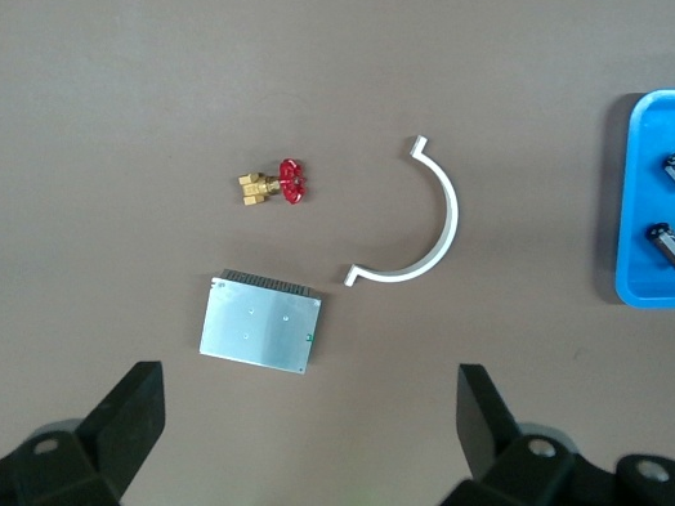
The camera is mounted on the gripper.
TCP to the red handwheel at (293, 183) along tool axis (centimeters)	40.1
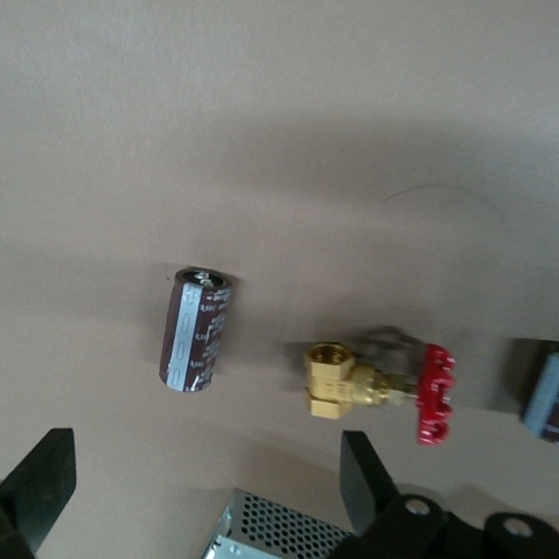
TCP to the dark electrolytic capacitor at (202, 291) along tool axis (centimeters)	6.3
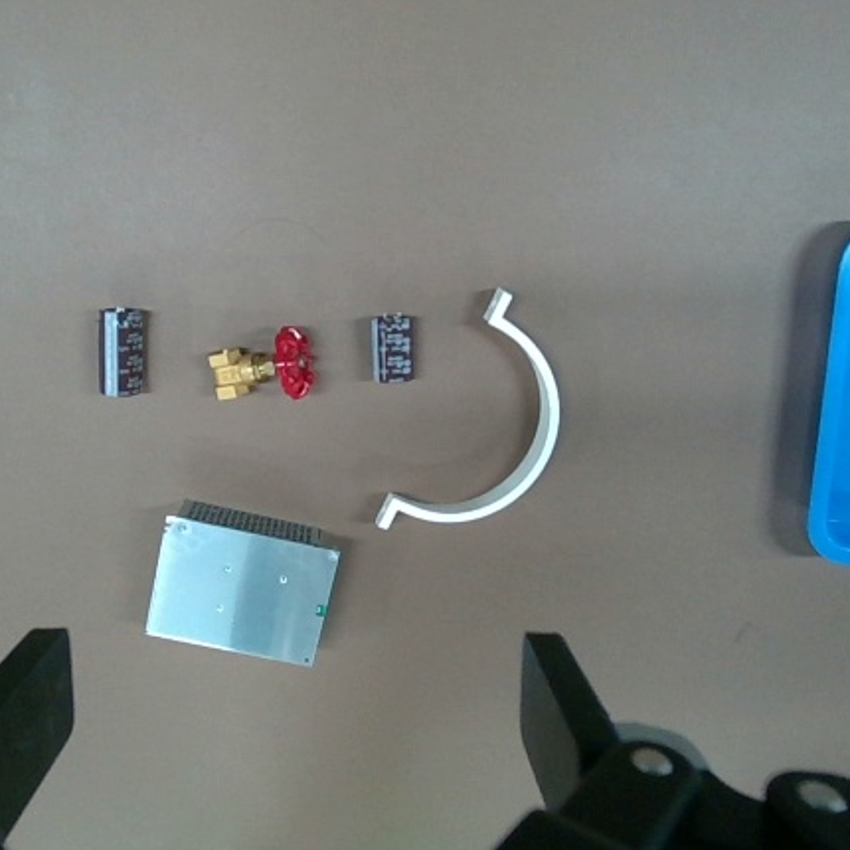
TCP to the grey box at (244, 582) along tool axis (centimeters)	39.6
